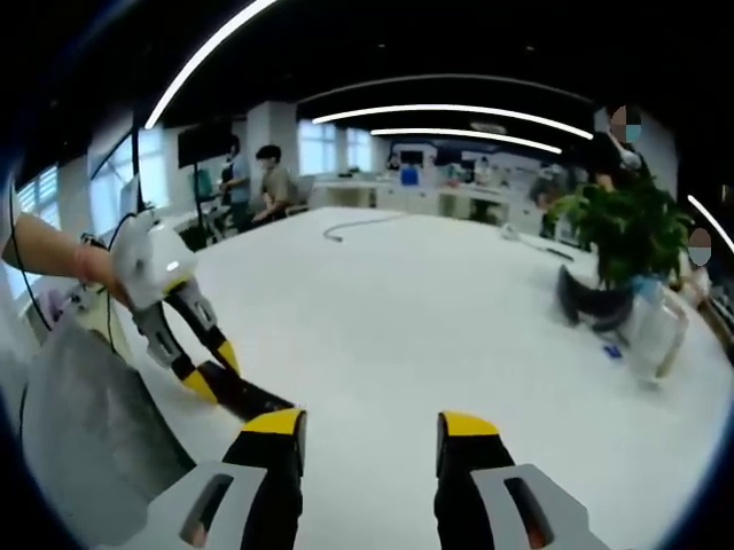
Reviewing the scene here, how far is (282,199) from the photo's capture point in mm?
2132

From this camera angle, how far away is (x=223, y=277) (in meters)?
0.51

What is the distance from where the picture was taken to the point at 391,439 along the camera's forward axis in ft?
0.64

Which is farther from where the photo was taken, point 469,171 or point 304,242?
point 469,171

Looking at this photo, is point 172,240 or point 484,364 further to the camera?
point 484,364

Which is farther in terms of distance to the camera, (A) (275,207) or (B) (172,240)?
(A) (275,207)

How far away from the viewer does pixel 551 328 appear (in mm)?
322

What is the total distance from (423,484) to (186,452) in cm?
23.0

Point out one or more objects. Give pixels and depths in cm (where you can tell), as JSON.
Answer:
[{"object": "cable", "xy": [340, 240]}, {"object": "clear jug", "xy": [656, 332]}, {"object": "potted plant", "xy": [619, 235]}, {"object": "table", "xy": [436, 309], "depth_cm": 38.3}]

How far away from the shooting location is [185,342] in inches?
12.00

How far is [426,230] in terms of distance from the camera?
0.81 metres

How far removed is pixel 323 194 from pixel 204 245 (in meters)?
1.65

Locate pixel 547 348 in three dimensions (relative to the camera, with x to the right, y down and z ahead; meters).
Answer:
(0.264, 0.079, 0.283)

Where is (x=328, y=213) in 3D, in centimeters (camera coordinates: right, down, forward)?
(-19.3, -39.3, 111.7)

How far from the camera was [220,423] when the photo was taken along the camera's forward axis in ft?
0.64

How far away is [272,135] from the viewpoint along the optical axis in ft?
9.12

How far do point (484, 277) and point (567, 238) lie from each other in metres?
2.14

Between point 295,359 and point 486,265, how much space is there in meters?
0.49
